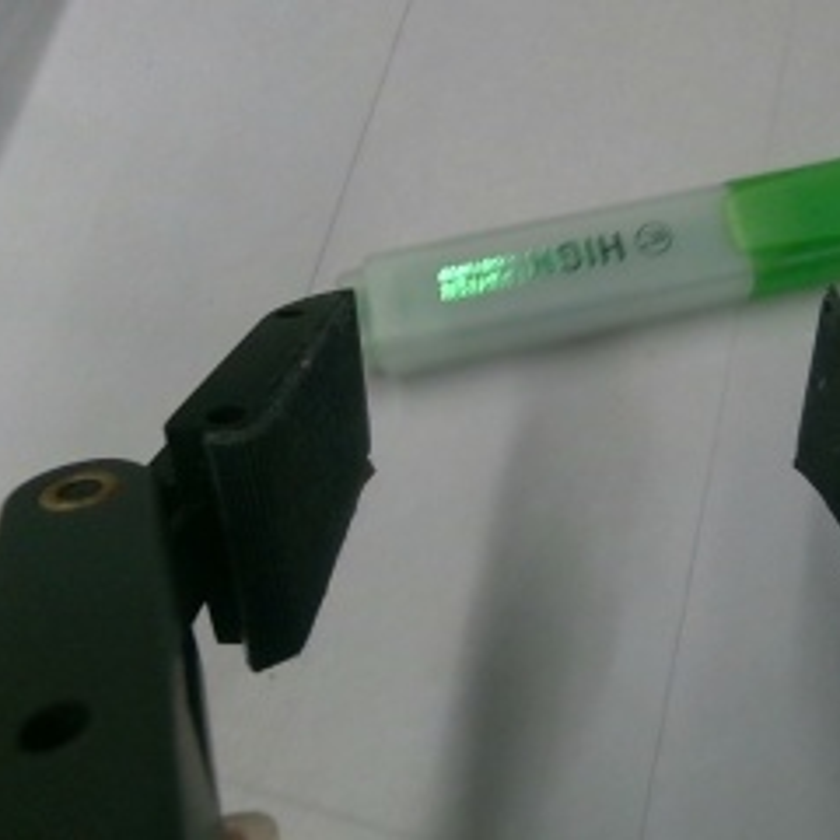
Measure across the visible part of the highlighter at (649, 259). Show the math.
Real span ≈ 2.5 cm
Endpoints: (637, 202), (662, 318)
Span in the image = √((662 - 637)² + (318 - 202)²) = 119 px
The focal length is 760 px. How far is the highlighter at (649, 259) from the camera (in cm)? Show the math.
Distance = focal length × real span / span in the image = 760 × 2.5 / 119 = 16.0 cm
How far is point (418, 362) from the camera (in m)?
0.15
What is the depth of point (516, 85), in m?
0.17
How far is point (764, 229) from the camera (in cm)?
15.1
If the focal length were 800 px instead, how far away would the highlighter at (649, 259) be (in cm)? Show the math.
Distance = focal length × real span / span in the image = 800 × 2.5 / 119 = 16.8 cm
